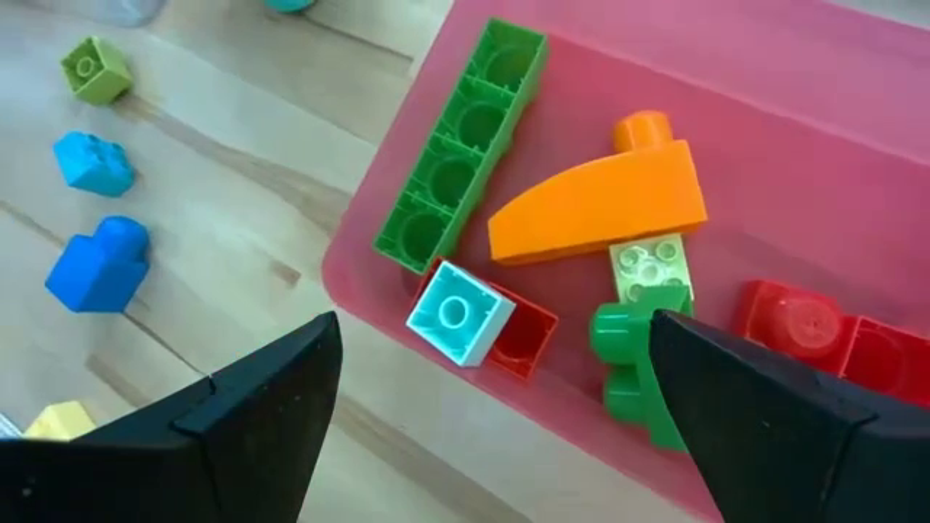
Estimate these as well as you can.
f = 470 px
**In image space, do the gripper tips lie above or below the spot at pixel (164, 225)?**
In the photo, the gripper tips are below the spot at pixel (164, 225).

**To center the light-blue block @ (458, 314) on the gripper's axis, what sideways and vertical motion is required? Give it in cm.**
It's 1.3 centimetres to the left and 3.6 centimetres down in the gripper's frame.

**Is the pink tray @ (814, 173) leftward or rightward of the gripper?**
Confirmed: right.

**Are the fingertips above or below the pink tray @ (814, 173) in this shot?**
The fingertips appear below the pink tray @ (814, 173) in the shot.

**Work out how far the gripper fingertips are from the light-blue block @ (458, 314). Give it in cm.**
Estimated at 9.1 centimetres.

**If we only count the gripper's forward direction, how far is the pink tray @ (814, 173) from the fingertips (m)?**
Around 0.128 metres to go.

